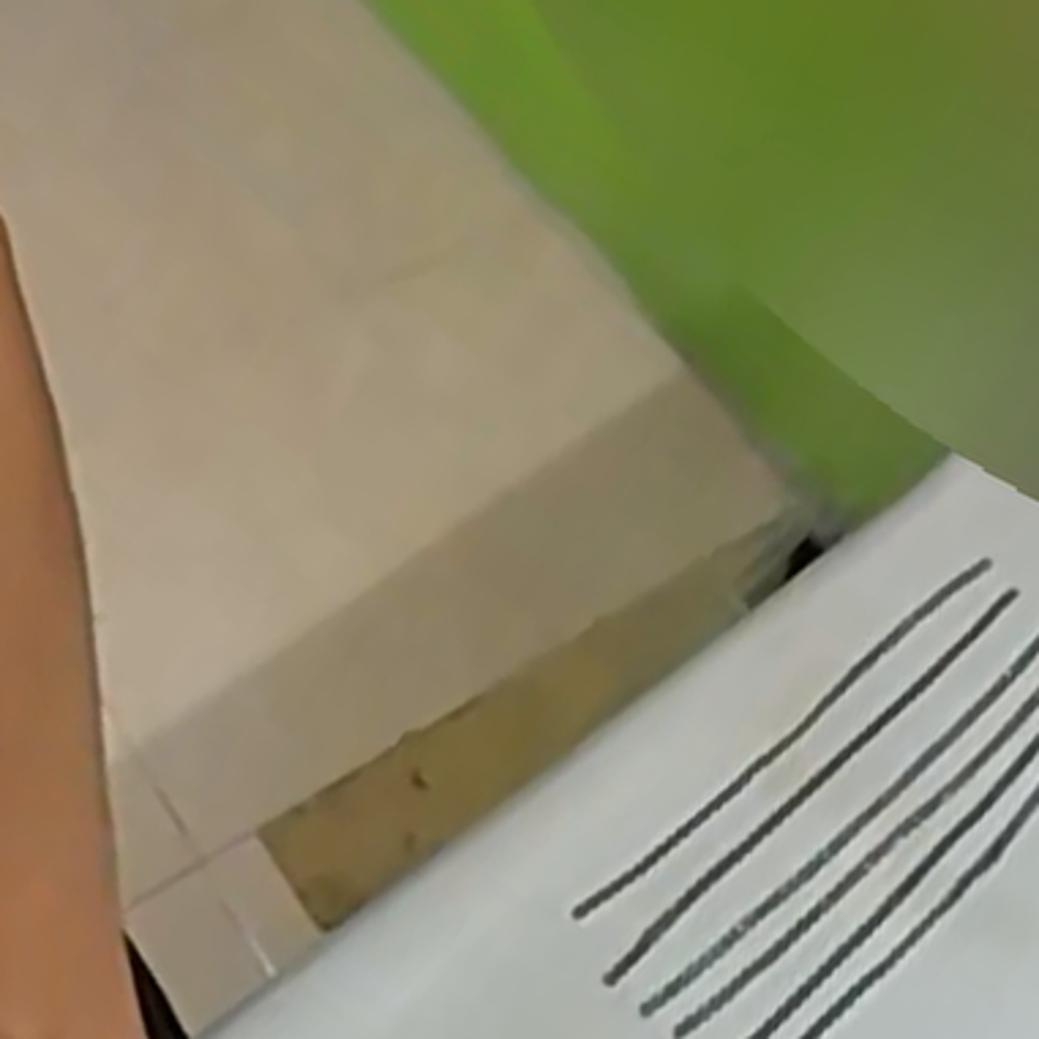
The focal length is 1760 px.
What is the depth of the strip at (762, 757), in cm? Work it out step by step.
Edges: (579, 919), (988, 559)
Real size ≈ 21.2 cm
Size in the image = √((988 - 579)² + (919 - 559)²) = 545 px
Distance = focal length · real size / size in the image = 1760 · 21.2 / 545 = 68.5 cm
